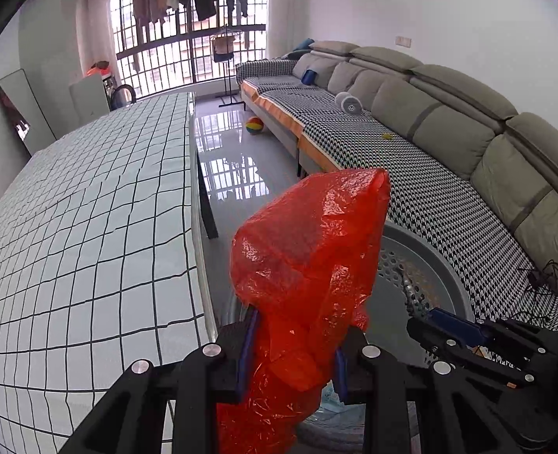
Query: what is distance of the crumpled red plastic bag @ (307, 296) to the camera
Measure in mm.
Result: 89 millimeters
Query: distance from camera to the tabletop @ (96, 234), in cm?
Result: 24.6 centimeters
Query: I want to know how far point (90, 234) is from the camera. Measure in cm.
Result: 24.7 centimeters
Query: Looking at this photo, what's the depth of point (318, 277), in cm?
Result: 8.9 centimeters
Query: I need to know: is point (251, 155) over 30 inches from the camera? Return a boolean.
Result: true
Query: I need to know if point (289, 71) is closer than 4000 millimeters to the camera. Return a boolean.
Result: true
